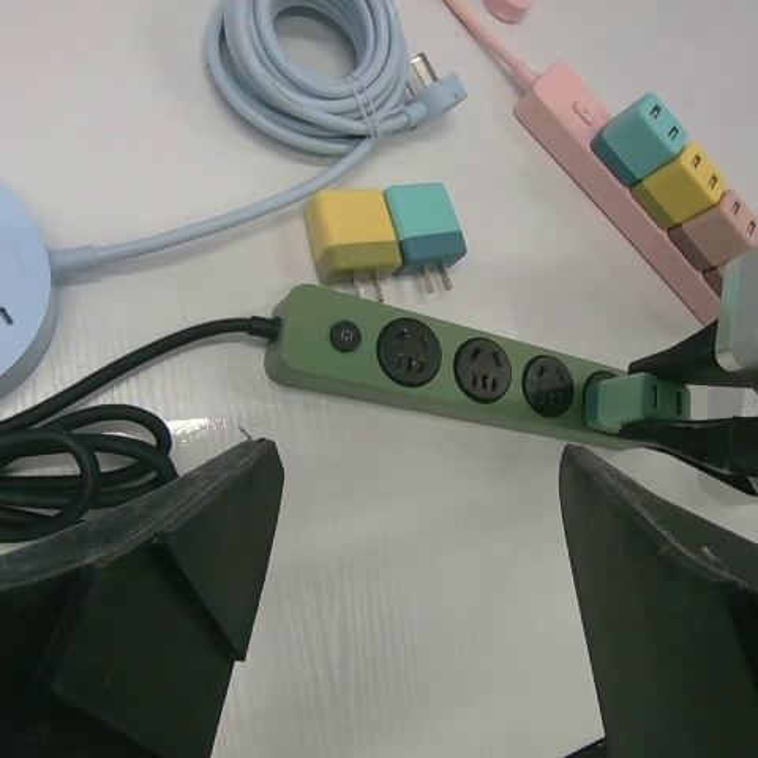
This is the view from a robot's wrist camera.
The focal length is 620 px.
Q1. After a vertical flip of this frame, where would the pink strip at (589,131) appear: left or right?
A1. Right.

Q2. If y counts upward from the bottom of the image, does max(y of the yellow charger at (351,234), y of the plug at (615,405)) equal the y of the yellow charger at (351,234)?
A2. Yes.

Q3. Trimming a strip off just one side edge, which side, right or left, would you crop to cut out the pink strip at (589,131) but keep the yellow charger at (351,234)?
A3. Right.

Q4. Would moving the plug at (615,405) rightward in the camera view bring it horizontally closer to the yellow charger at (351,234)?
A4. No.

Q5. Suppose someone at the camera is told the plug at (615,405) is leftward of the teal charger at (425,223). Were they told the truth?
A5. No.

